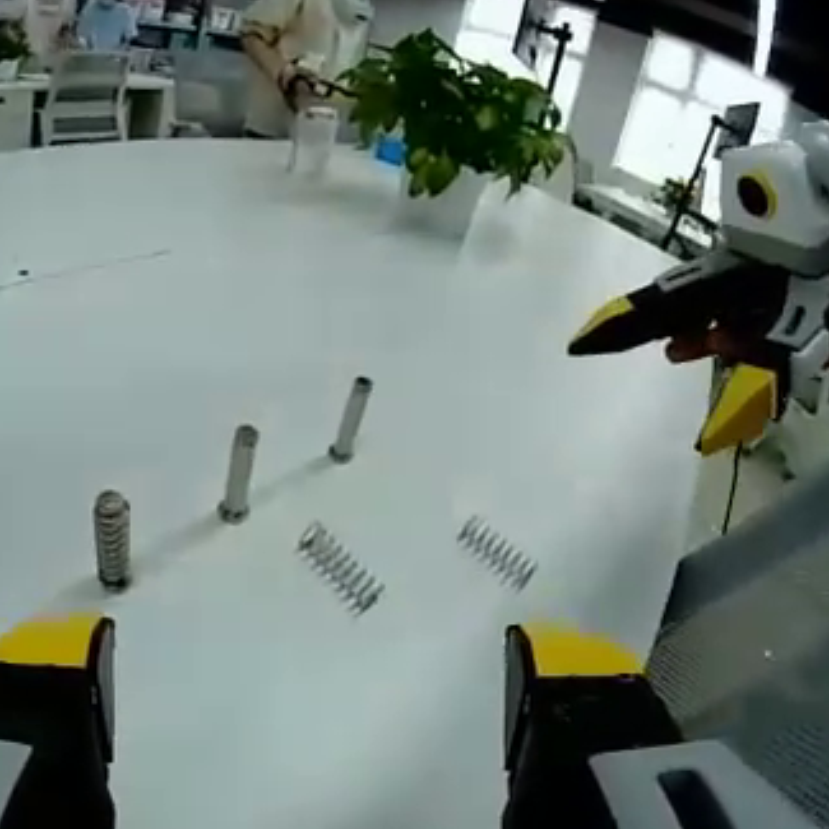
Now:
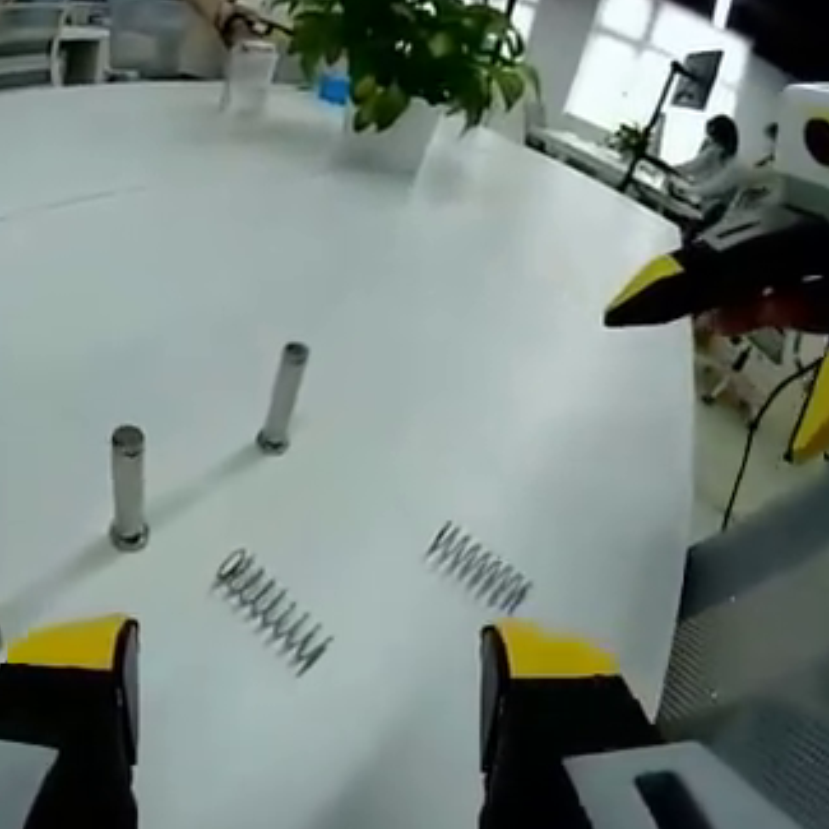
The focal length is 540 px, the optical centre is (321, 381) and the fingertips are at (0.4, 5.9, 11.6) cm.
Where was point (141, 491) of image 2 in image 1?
[249, 476]
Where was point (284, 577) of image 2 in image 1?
[349, 549]
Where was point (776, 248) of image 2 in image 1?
[717, 287]
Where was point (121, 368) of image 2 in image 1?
[208, 392]
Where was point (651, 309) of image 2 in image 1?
[610, 341]
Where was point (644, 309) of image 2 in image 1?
[603, 341]
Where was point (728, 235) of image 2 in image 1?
[675, 278]
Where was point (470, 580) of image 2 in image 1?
[490, 563]
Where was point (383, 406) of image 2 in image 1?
[430, 431]
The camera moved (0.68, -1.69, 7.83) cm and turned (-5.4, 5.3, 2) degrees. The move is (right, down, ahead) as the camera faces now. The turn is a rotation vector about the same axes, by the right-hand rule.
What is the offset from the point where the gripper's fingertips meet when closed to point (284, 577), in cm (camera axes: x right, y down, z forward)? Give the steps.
Match in image 1: (349, 549)
Lens distortion: small
With the camera's turn undone = (349, 549) rotated by (5.4, -5.3, -2) degrees = (304, 494)
Disparity in y = 494 - 577 = -83 px
Pixels from centre = 494 - 381 = 113 px
Depth = (focal length * move down - pixels from centre * move ahead) / disparity = (540 * (-1.69) - 113 * 7.83) / (-83) = (-912.6 - 884.79) / (-83) = -1797.39 / (-83) = 21.7 cm
Right of the camera: about -1.5 cm
Down from the camera: about 8.3 cm
Offset = (right, down, depth) - fingertips = (-1.5, 8.3, 21.7) - (0.4, 5.9, 11.6) = (-1.9, 2.4, 10.1) cm
Is that point where the fingertips would close? no
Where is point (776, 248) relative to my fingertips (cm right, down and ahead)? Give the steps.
Match in image 1: (717, 287)
Lens distortion: too large to triangulate
Depth: about 18.4 cm
Right of the camera: about 21.9 cm
Down from the camera: about -6.4 cm
Offset = (right, down, depth) - fingertips = (21.9, -6.4, 18.4) - (0.4, 5.9, 11.6) = (21.5, -12.3, 6.8) cm
Is that point where the fingertips would close? no
